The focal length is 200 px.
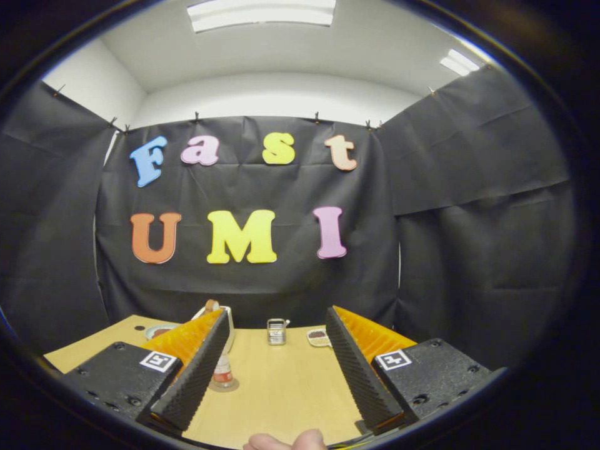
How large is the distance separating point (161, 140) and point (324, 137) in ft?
3.659

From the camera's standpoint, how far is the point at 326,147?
119.7cm

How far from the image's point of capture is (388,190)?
1192 mm

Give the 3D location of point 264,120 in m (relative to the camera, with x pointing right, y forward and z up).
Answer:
(-0.217, 1.187, 0.800)

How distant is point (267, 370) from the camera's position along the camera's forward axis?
472 millimetres

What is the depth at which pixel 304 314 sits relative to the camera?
3.065ft

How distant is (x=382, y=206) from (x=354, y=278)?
51.0cm

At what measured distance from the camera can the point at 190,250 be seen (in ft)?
3.060

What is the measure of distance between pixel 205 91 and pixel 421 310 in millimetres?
2390

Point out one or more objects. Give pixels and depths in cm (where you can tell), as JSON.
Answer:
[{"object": "small clear bottle", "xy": [223, 372]}, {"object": "small ribbed cup", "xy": [277, 332], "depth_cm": 68.7}, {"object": "small dish", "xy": [317, 337], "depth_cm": 69.4}, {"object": "white container", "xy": [229, 314]}, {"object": "wooden table", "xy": [283, 387]}]

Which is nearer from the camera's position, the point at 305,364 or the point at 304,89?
the point at 305,364

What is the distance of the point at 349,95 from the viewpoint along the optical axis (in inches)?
57.48

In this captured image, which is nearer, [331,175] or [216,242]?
[216,242]

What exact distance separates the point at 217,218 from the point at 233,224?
0.095m

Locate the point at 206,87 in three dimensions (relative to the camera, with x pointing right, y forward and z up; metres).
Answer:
(-0.789, 1.301, 1.469)

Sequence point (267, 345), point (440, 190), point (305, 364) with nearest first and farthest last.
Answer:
point (305, 364) < point (267, 345) < point (440, 190)

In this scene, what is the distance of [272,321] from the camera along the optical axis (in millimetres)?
757

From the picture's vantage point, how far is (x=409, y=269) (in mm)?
1001
